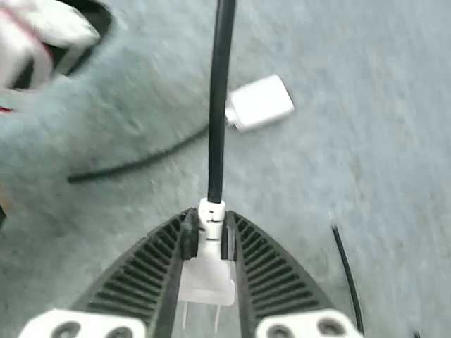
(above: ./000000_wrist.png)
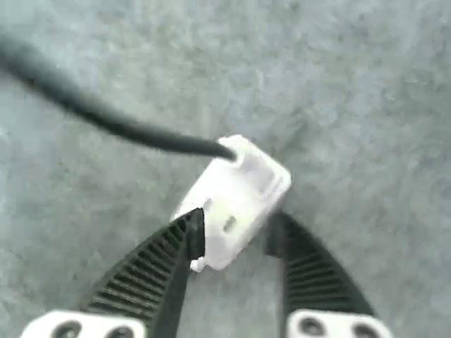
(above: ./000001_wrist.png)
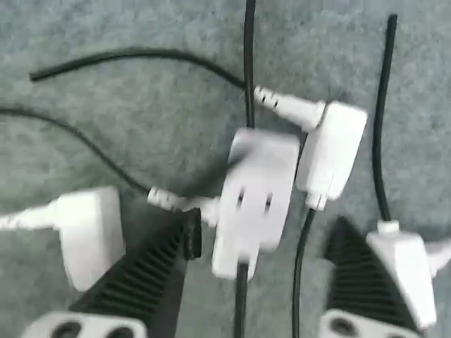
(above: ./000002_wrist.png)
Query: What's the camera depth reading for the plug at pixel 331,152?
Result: 15.9 cm
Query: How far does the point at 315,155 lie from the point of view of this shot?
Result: 16.1 cm
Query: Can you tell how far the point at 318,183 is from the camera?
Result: 16.1 cm
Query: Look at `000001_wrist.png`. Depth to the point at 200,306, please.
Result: 14.9 cm
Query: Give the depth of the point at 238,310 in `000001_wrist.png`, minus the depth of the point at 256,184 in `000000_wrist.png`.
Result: -12.4 cm
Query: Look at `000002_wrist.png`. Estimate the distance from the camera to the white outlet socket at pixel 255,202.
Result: 14.6 cm
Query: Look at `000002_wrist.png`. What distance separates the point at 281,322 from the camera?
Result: 19.0 cm
